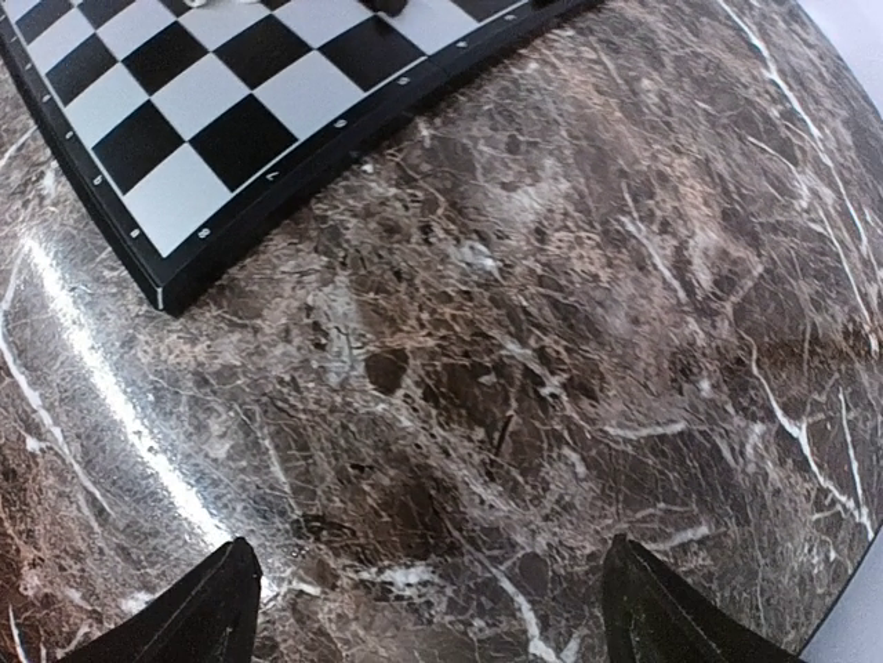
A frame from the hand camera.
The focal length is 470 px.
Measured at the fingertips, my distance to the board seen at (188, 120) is 0.173 m.
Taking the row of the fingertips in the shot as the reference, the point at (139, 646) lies below it.
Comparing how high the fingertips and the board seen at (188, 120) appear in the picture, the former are lower.
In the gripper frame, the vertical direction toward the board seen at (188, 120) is up.
